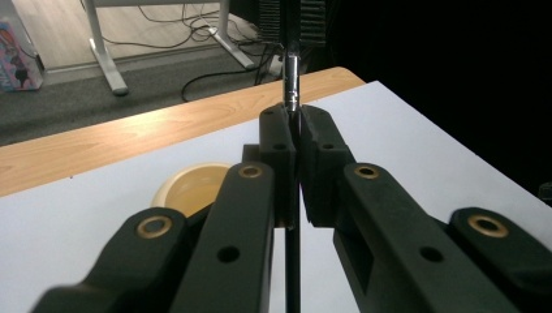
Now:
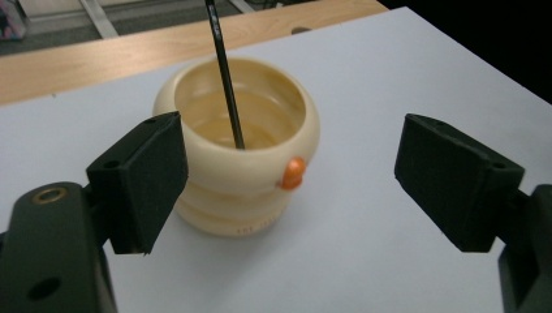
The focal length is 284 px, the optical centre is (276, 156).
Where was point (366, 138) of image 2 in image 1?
hidden
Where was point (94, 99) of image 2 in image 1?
[103, 179]
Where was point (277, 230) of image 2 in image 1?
hidden
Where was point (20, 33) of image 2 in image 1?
[37, 84]
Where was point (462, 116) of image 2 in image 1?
[419, 186]
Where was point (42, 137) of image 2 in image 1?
[59, 215]
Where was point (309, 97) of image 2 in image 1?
hidden
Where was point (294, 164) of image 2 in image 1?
hidden
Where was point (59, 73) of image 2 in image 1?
[75, 153]
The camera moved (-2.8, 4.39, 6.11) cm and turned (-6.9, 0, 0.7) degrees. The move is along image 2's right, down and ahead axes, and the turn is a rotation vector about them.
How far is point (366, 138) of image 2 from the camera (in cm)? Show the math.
Same point in image 1: hidden, so can't triangulate
Depth by eye ≈ 31.2 cm
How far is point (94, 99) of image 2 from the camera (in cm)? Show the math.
Same point in image 1: (103, 179)
Lens distortion: small
With the camera's turn undone = (103, 179) rotated by (6.9, 0, -0.7) degrees = (104, 147)
Parallax in y = 147 − 99 = 48 px
Pixels from centre = 147 − 156 = -9 px
Depth = (focal length × move down − pixels from centre × move ahead) ÷ parallax = (284 × 4.39 − (-9) × 6.11) ÷ 48 = (1246.76 − (-54.99)) ÷ 48 = 1301.75 ÷ 48 = 27.1 cm
